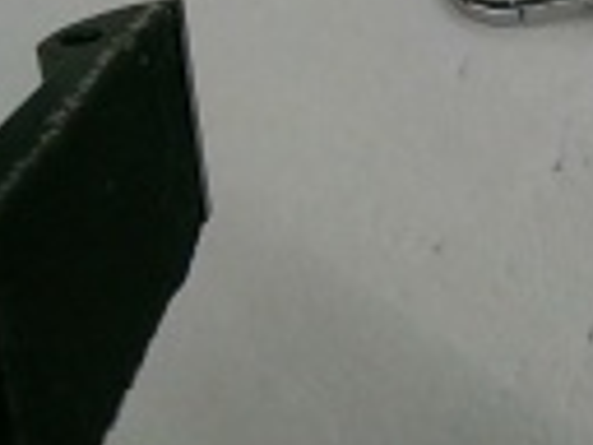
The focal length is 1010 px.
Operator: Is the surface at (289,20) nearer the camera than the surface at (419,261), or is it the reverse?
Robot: the surface at (419,261)
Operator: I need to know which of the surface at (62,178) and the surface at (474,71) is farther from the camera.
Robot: the surface at (474,71)
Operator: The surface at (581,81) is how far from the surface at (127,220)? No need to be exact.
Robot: 118 millimeters
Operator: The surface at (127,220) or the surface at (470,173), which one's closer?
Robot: the surface at (127,220)
